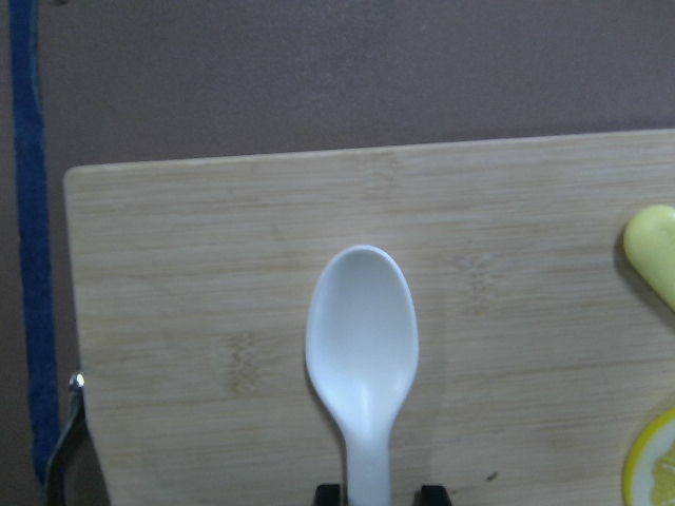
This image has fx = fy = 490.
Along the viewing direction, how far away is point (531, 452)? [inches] I'd say 6.1 inches.
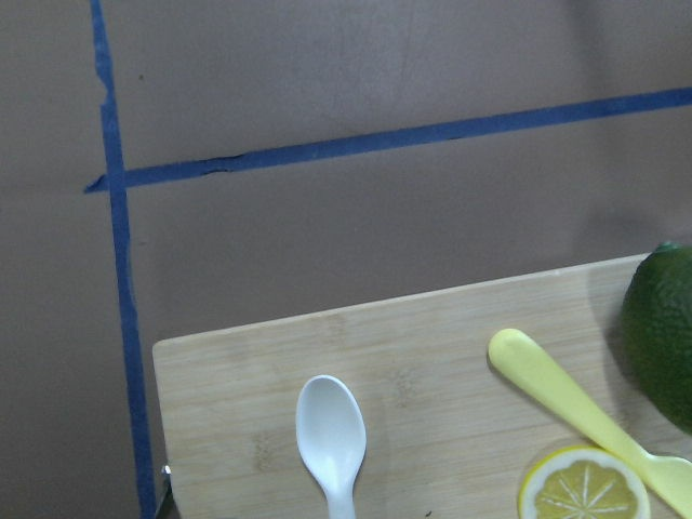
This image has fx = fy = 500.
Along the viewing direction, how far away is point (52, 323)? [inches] I'd say 10.9 inches.
